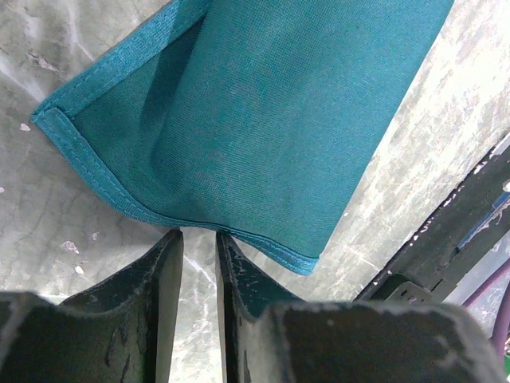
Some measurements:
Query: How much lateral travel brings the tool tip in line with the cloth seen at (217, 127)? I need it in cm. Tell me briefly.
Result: 0.8cm right, roughly.
